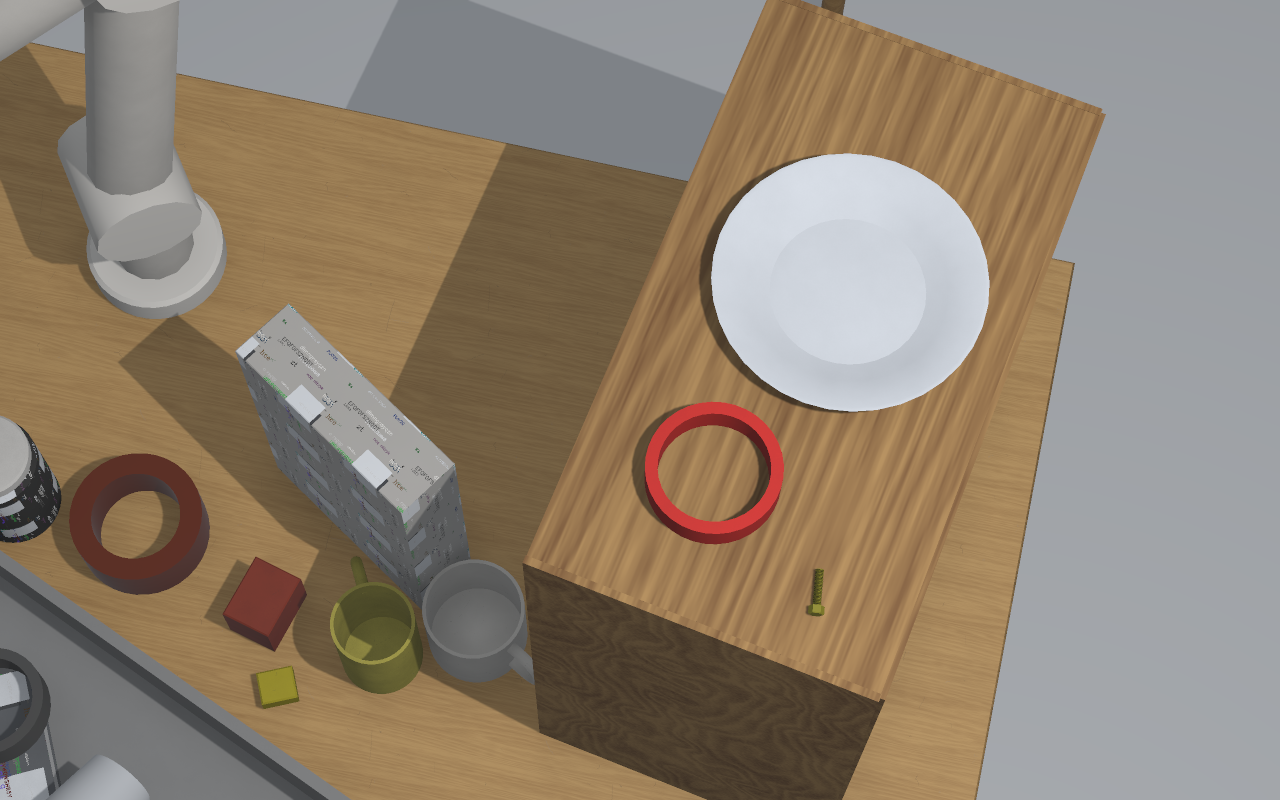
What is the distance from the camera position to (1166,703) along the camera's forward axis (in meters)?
3.131

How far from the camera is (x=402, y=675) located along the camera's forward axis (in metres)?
2.241

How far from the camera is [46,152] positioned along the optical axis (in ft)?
8.010

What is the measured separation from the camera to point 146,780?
7.362 feet

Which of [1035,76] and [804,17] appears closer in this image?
[804,17]

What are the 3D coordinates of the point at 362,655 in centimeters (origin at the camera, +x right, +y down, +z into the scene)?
(-23.8, 21.9, 228.2)

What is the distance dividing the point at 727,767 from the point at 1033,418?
0.473 meters

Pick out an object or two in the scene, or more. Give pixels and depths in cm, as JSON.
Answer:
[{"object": "bolt", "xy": [817, 594], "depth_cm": 176.6}]

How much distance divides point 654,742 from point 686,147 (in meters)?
1.376

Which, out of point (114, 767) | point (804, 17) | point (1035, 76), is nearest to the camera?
point (804, 17)

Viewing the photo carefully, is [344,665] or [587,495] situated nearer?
[587,495]

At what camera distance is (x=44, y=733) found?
223.6 cm

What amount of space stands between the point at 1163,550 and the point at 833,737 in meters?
1.402

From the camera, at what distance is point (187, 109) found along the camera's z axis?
2458 millimetres

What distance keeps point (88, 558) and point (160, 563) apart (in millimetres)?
61

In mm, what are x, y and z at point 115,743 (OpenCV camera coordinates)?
(-444, 291, 2254)

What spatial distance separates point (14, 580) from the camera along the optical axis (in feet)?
7.412

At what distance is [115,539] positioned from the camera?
7.605 feet
